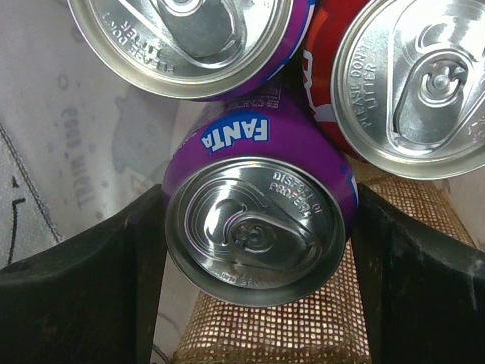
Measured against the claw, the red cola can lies right.
